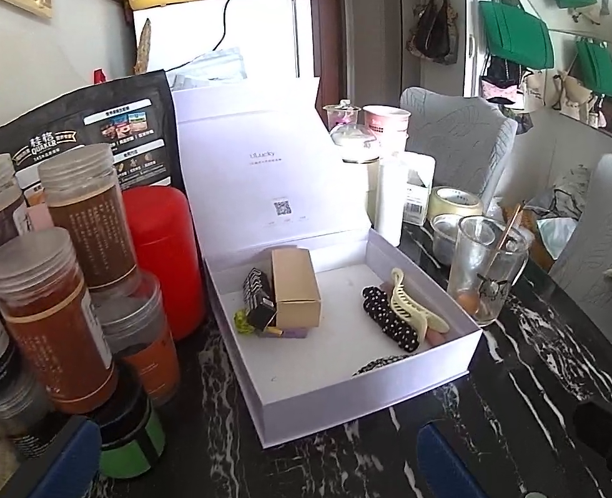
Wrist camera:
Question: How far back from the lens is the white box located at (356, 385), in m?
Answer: 0.289 m, roughly.

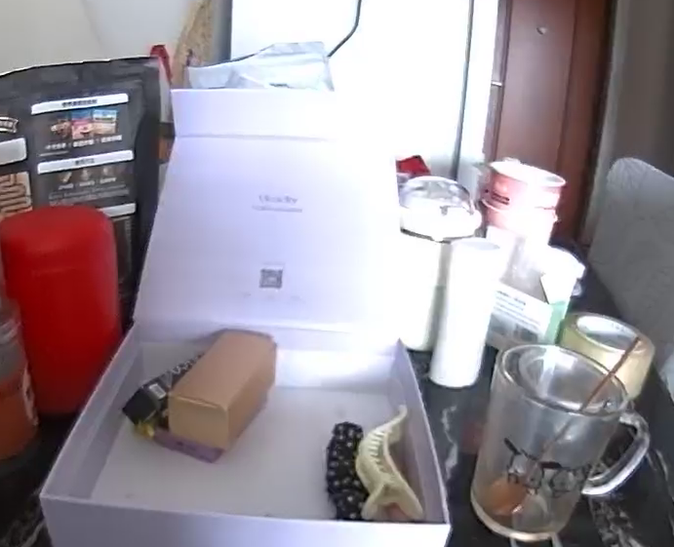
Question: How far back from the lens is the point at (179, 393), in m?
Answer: 0.382 m, roughly.

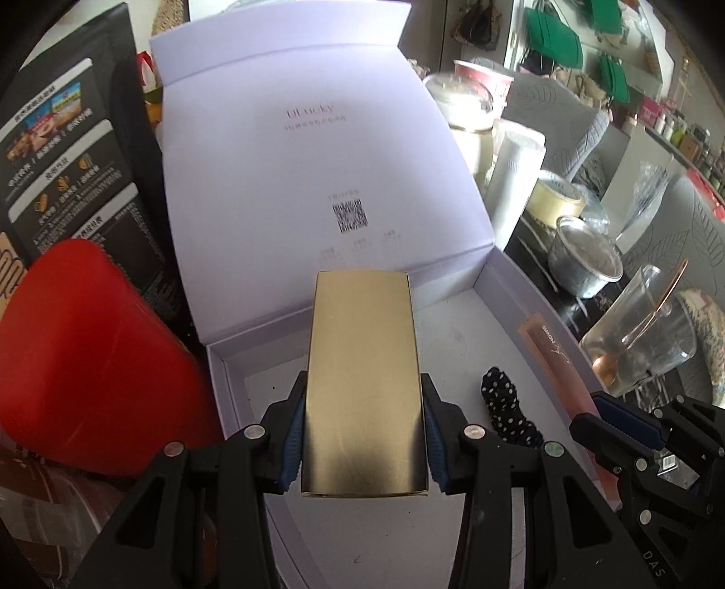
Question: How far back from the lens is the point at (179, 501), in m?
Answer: 0.045 m, roughly.

